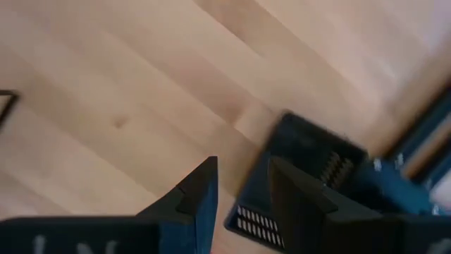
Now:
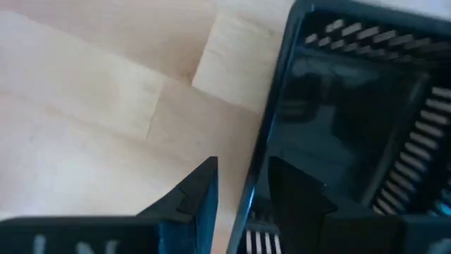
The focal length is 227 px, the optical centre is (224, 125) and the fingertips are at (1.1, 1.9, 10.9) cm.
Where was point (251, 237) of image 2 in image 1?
[246, 214]
